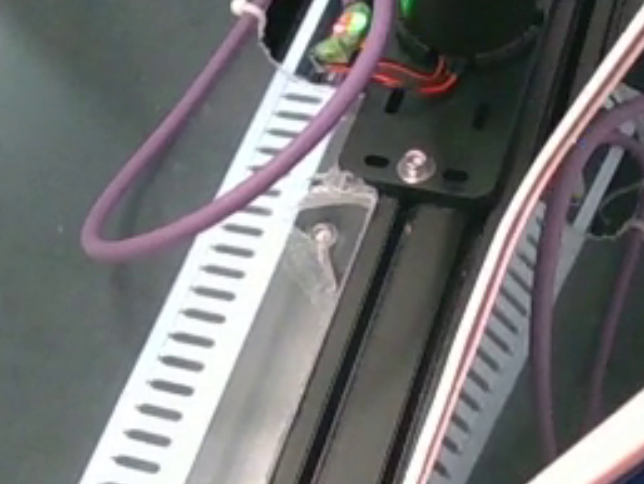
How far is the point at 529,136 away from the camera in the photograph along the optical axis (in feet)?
1.410

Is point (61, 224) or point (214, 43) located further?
point (214, 43)

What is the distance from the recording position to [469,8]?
1.330 ft

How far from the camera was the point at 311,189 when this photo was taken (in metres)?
0.433

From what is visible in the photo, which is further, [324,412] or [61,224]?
[61,224]

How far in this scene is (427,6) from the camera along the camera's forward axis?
408 mm

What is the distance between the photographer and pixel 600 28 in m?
0.466

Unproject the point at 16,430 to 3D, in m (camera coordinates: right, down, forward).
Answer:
(-0.118, 0.073, 0.388)

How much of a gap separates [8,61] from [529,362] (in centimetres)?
30.4

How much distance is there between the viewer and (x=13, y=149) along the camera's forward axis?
475 mm

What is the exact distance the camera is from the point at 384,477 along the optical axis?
353mm

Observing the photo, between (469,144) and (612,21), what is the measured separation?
10.8 centimetres

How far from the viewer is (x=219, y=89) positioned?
1.564 feet

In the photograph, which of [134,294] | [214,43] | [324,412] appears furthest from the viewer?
[214,43]

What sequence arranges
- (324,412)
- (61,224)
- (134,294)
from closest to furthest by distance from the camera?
(324,412), (134,294), (61,224)

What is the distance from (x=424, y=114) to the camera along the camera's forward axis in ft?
1.431

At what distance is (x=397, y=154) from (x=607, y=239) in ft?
0.319

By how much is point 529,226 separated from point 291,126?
122 mm

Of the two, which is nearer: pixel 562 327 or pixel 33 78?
pixel 562 327

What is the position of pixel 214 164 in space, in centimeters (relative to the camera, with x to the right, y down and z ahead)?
(-4.7, -3.4, 45.0)

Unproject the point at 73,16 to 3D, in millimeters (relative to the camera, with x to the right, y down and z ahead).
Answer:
(-125, -114, 521)

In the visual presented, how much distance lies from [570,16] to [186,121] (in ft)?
0.614

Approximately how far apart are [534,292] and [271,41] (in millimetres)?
189
